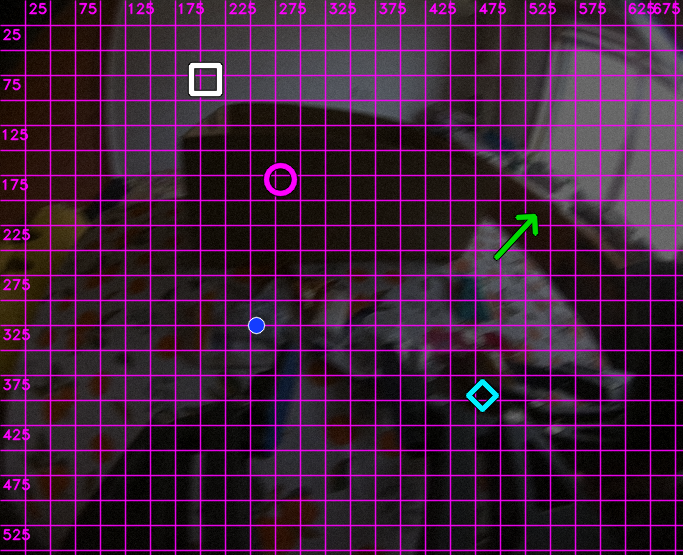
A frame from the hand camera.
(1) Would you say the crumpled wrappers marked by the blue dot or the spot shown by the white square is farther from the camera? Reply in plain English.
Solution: The spot shown by the white square is the more distant one.
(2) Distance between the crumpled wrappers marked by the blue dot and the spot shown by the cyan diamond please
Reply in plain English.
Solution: It's about 15.4 cm.
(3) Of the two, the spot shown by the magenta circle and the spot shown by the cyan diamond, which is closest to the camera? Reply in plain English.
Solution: That's the spot shown by the cyan diamond.
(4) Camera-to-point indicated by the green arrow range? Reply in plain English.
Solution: I'd say 108.8 cm.
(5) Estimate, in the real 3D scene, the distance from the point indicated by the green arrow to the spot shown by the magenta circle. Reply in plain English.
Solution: roughly 144.1 cm
